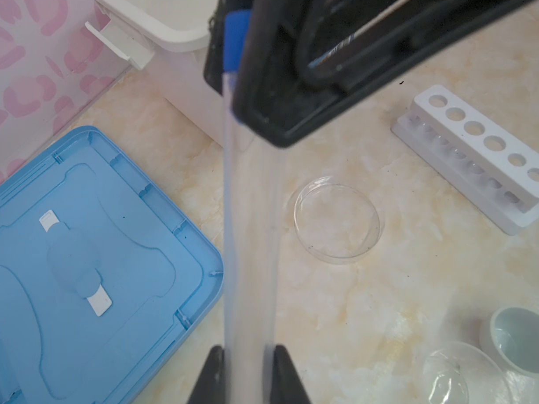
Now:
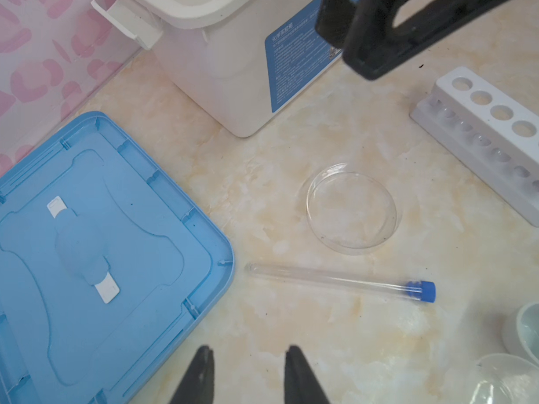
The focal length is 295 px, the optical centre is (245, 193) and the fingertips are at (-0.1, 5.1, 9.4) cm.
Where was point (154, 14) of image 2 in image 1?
[146, 37]
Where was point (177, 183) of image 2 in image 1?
[169, 196]
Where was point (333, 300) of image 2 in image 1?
[320, 309]
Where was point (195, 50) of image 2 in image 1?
[185, 70]
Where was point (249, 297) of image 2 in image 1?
[238, 307]
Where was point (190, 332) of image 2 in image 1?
[182, 343]
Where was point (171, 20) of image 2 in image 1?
[162, 43]
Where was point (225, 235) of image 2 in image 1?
[216, 246]
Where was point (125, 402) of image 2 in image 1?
out of view
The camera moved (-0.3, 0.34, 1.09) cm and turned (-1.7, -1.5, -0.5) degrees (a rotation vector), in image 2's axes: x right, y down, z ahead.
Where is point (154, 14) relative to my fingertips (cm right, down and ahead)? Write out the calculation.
Same point in image 1: (146, 37)
Lens distortion: small, but non-square pixels can throw off triangulation
Depth by eye ≈ 25.6 cm
Right of the camera ≈ -7.9 cm
Down from the camera ≈ -14.5 cm
From the fingertips = (right, down, depth) − fingertips = (-7.9, -14.5, 25.6) − (-0.1, 5.1, 9.4) = (-7.8, -19.6, 16.2) cm
Between the fingers? no
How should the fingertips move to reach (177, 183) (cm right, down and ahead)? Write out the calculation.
Same point in image 1: (169, 196)
Lens distortion: small
With the camera's turn undone = (169, 196) rotated by (1.7, 1.5, 0.5) degrees = (177, 187)
Parallax in y = 187 − 183 = 4 px, too small to triangulate
Depth by eye ≈ 34.1 cm
Right of the camera ≈ -7.9 cm
Down from the camera ≈ -1.0 cm
From the fingertips = (right, down, depth) − fingertips = (-7.9, -1.0, 34.1) − (-0.1, 5.1, 9.4) = (-7.8, -6.1, 24.7) cm
Between the fingers? no
